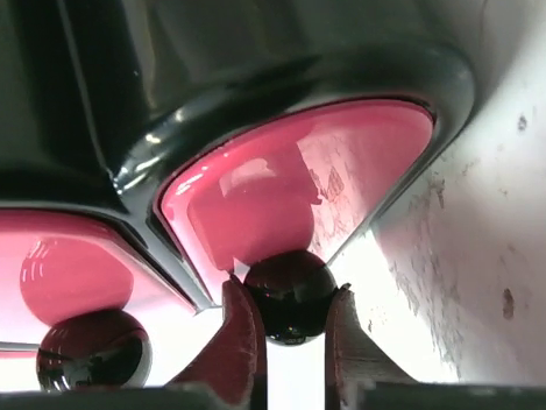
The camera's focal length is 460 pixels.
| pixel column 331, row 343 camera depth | 9.5 cm |
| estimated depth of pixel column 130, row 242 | 8.9 cm |
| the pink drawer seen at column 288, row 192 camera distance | 8.7 cm |
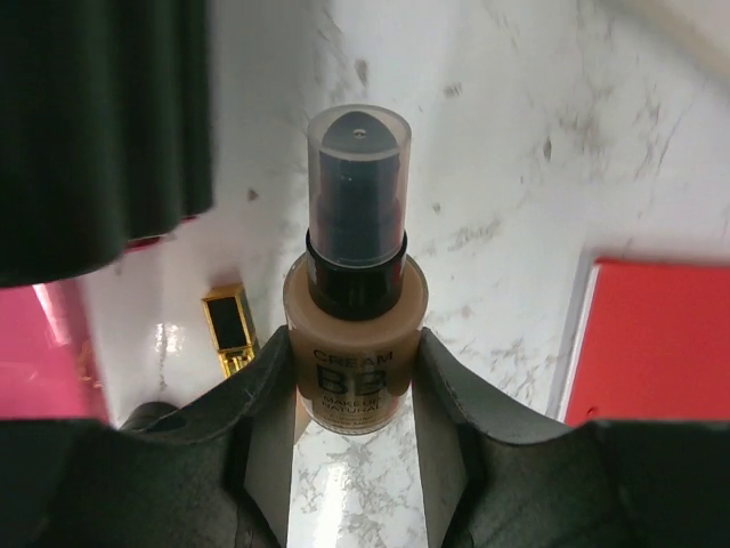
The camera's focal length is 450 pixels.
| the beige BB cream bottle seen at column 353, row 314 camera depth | 10.7 cm |
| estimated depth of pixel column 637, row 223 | 30.5 cm |
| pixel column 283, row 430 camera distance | 10.2 cm |
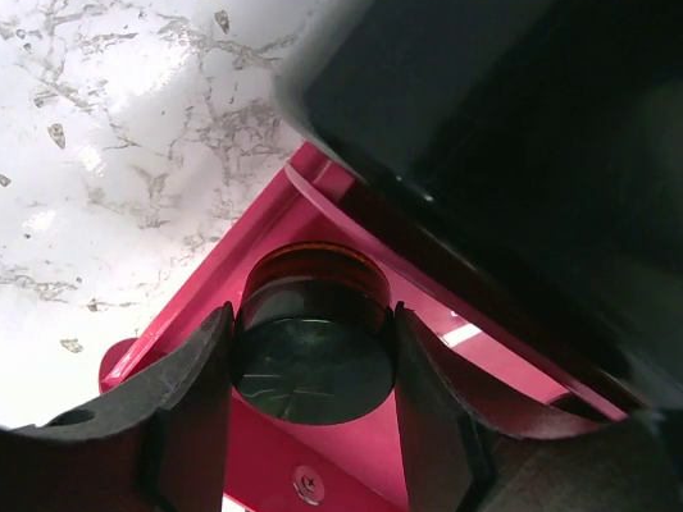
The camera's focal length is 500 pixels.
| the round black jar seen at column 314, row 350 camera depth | 12.7 cm |
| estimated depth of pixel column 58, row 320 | 24.4 cm |
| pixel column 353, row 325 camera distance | 12.5 cm |
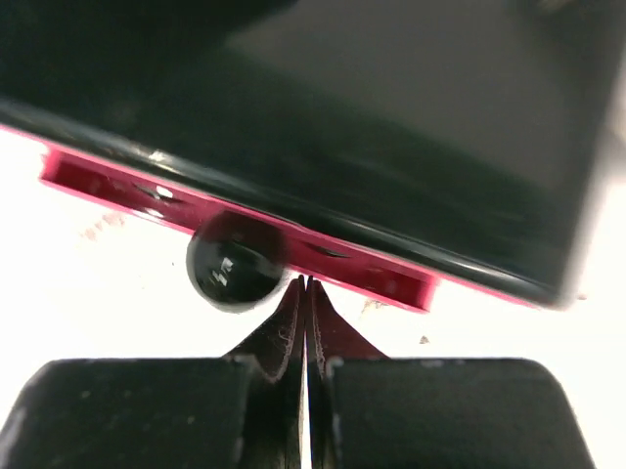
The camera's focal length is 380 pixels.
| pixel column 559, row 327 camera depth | 29.8 cm |
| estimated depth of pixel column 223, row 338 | 26.0 cm |
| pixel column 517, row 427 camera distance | 3.0 cm |
